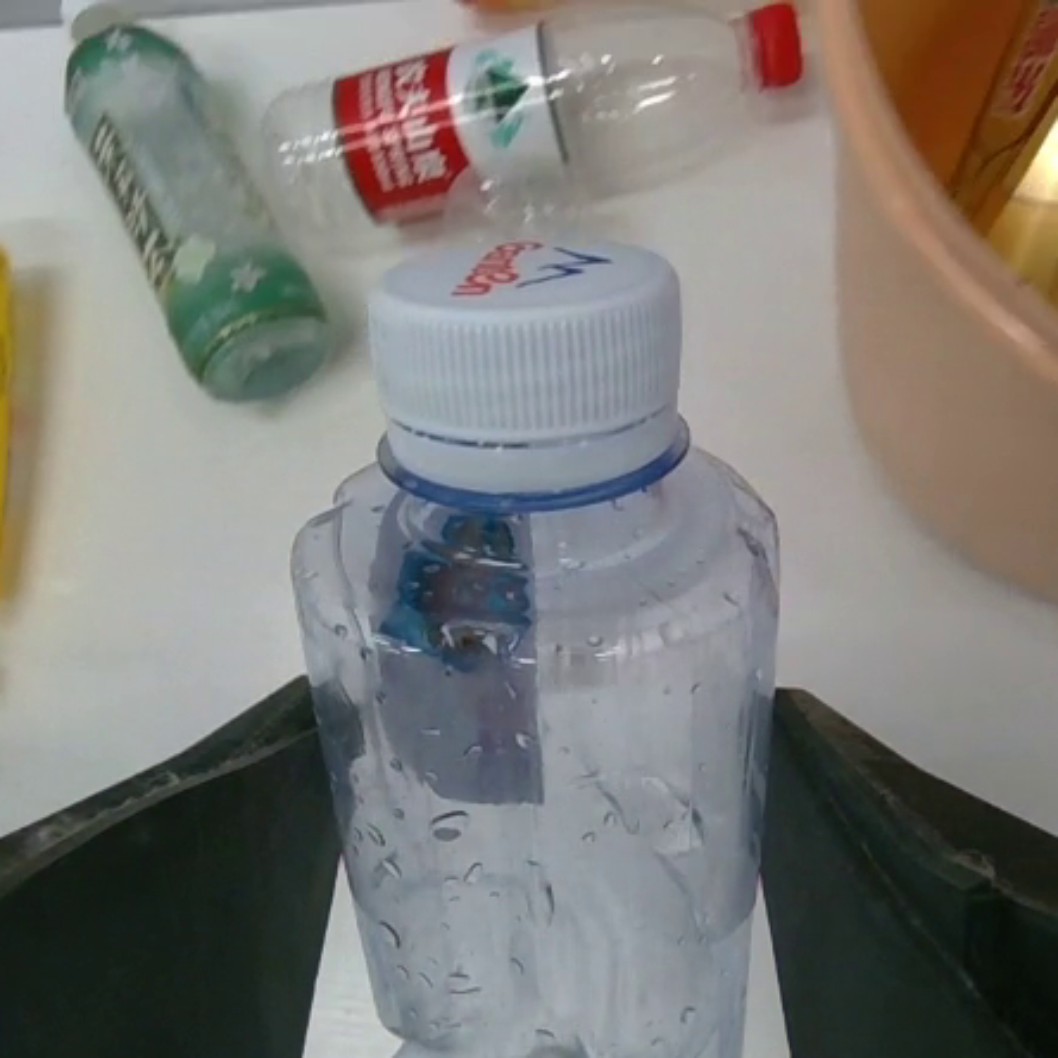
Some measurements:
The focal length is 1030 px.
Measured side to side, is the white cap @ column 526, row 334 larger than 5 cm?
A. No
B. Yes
A
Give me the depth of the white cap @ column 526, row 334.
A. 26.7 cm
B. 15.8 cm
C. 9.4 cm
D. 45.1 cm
C
